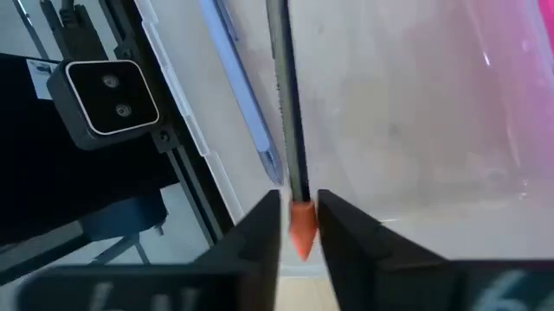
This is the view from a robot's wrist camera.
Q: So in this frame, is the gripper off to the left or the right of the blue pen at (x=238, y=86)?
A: right
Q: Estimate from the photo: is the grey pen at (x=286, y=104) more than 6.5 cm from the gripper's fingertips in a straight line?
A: nope
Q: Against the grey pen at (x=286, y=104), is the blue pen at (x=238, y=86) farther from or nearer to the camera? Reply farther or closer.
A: farther
